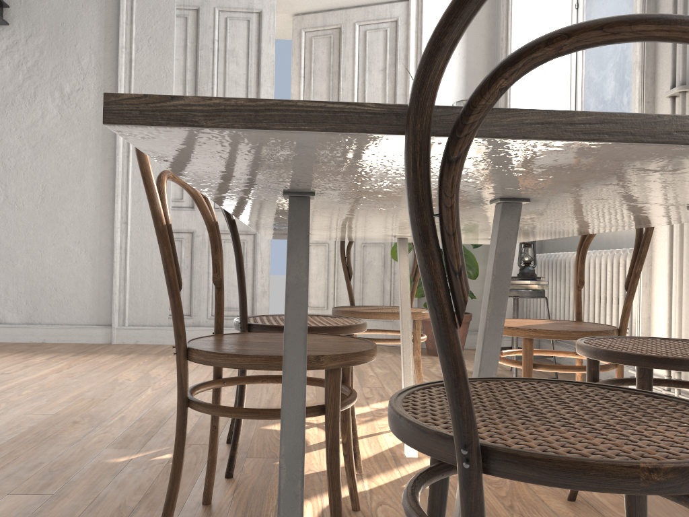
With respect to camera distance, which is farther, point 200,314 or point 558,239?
point 200,314

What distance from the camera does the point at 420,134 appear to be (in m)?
0.54

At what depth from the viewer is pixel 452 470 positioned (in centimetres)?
87

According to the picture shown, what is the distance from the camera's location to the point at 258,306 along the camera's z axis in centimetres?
475

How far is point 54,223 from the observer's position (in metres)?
4.64

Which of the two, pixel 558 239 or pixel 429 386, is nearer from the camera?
pixel 429 386

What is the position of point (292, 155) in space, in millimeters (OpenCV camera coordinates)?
(-60, -124, 684)

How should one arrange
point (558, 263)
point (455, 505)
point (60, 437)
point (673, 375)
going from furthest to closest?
point (558, 263) > point (673, 375) > point (60, 437) > point (455, 505)

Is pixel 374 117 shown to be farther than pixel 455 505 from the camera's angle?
No

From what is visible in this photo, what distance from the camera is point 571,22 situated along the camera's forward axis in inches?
178

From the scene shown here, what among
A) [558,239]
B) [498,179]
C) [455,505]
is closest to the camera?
[498,179]

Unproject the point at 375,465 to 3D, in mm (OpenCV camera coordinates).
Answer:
(99, 640, 1891)

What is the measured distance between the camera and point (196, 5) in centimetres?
473

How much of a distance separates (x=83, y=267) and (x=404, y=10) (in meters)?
3.27

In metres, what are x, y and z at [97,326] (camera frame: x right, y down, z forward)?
(-1.92, 0.49, 4.63)

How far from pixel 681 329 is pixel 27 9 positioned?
4955mm

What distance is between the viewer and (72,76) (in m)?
4.65

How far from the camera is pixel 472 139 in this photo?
1.78ft

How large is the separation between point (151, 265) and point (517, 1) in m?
3.45

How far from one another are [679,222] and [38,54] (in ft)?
15.6

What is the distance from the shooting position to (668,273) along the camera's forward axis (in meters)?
2.40

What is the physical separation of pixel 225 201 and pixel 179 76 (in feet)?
13.0

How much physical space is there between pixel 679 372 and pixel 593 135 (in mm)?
2122
